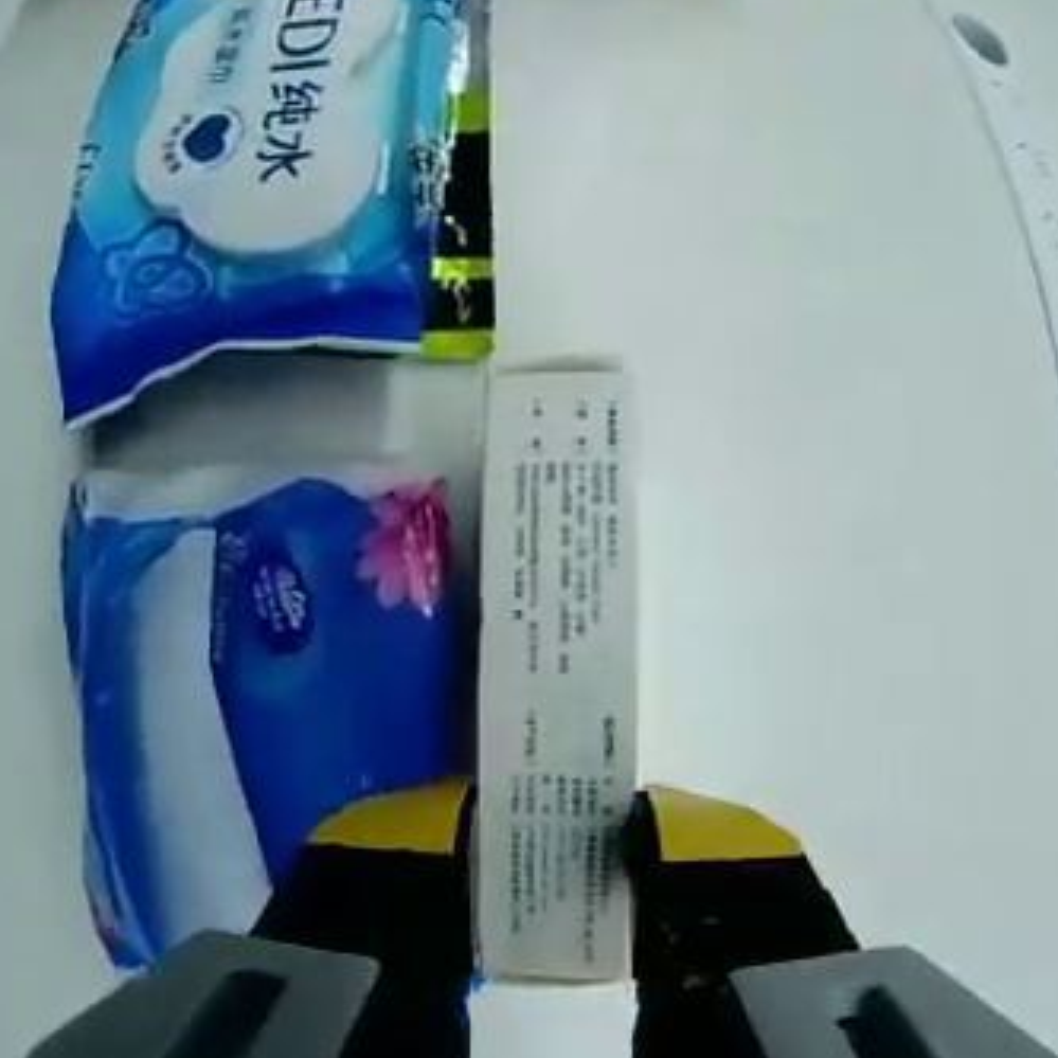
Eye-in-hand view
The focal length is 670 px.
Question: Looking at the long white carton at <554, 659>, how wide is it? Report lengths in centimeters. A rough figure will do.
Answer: Probably around 3 centimeters.

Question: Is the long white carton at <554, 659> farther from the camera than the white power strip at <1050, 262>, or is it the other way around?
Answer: The farther one is the white power strip.

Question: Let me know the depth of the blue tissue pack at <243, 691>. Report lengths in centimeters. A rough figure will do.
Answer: Maybe 10 centimeters.

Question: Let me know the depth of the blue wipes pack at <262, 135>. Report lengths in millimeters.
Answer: 150 millimeters from the camera.

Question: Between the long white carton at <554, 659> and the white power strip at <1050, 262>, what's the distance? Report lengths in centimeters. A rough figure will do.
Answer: I get 30 centimeters.

